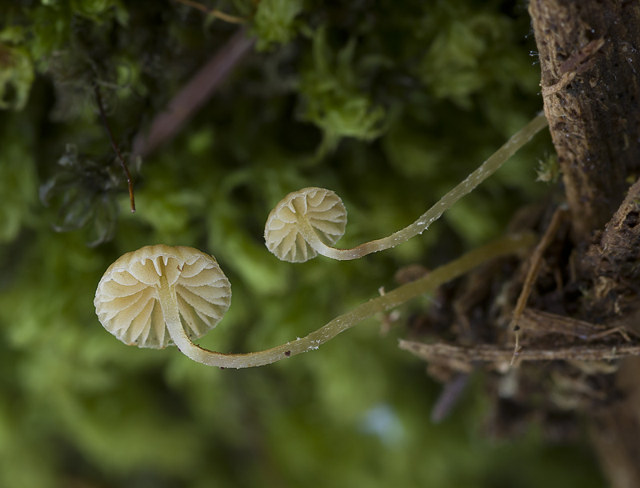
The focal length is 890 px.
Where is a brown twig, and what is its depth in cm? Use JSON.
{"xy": [534, 274], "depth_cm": 6.3}
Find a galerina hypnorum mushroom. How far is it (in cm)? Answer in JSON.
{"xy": [202, 302], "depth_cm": 5.8}
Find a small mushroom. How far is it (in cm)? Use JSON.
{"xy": [327, 212], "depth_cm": 5.9}
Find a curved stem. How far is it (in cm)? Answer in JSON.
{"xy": [342, 320], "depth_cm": 5.7}
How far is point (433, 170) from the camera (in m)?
0.08
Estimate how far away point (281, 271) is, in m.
0.08
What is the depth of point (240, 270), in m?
0.08
